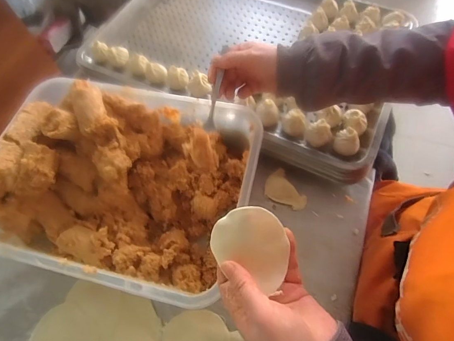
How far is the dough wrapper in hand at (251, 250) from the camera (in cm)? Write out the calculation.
Opposite edges: (265, 209), (265, 295)
Real span ≈ 8.7 cm
Span in pixels = 295 − 209 = 86 px
Focal length ≈ 320 px
Distance = focal length × real span / span in pixels = 320 × 8.7 / 86 = 32.4 cm
